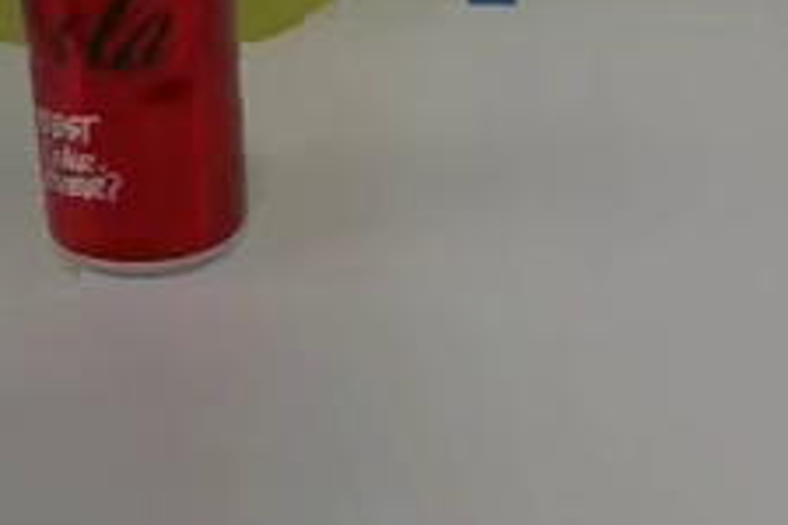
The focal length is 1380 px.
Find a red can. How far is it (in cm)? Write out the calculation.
Pixel: (127, 43)
Endpoints: (29, 50), (235, 38)
Size in the image = √((235 − 29)² + (50 − 38)²) = 206 px
Real size ≈ 4.9 cm
Distance from the camera = focal length × real size ÷ size in the image = 1380 × 4.9 ÷ 206 = 32.8 cm
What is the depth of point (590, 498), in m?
0.289
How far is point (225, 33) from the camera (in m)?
0.336
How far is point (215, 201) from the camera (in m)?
0.353
